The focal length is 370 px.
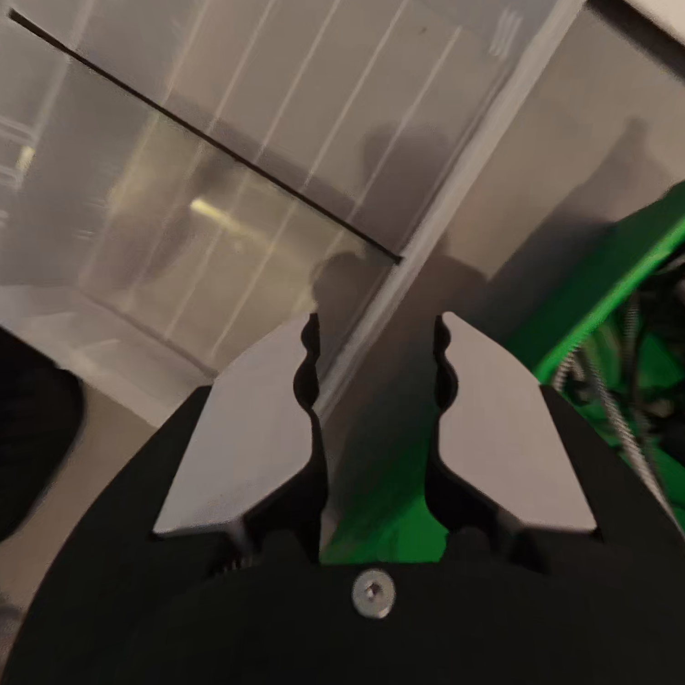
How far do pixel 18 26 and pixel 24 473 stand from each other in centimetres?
26.9

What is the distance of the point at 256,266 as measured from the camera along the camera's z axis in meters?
0.247

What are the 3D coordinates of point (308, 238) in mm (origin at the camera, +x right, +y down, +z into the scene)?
(-20, -67, 237)

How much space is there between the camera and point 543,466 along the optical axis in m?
0.069

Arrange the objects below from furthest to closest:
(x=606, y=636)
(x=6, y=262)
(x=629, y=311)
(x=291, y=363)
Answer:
(x=6, y=262)
(x=629, y=311)
(x=291, y=363)
(x=606, y=636)

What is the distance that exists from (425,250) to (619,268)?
7.4 centimetres

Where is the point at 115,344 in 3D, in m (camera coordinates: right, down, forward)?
(-0.142, 0.001, 0.250)

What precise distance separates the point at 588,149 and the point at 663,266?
8.4 centimetres

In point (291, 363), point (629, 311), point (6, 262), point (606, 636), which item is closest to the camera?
point (606, 636)

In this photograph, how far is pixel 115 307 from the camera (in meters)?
0.272

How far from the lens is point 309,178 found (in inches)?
9.08

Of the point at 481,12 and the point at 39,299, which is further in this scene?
the point at 39,299

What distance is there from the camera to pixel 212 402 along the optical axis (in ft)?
0.303

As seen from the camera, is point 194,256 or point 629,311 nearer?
point 629,311

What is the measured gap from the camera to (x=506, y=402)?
8.5cm

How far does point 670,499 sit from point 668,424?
0.068 metres

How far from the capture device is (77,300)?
10.58 inches

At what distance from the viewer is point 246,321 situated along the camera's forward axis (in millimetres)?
254

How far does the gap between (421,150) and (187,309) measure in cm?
18.3

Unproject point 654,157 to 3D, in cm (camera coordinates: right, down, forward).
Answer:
(17.7, -10.4, 18.9)

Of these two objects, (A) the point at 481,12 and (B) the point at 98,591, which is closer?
(B) the point at 98,591

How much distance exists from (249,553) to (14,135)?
0.790ft

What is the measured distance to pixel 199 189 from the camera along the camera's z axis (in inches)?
9.70
